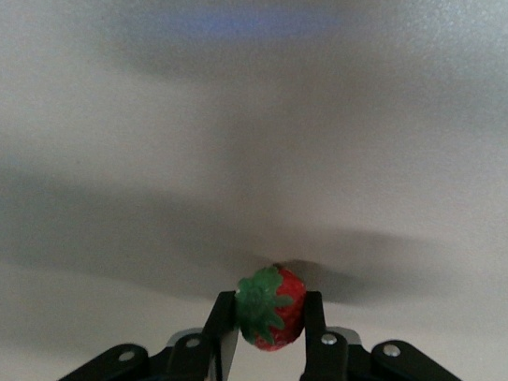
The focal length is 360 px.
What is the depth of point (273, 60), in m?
0.122
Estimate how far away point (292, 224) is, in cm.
15.0
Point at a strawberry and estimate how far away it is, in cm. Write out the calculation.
Position in the image: (269, 299)
Edges: (270, 267), (270, 350)
Size in the image = 350 - 267 = 83 px
Physical size ~ 3.2 cm
Depth = focal length * physical size / size in the image = 360 * 3.2 / 83 = 13.9 cm
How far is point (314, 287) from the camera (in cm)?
16.5
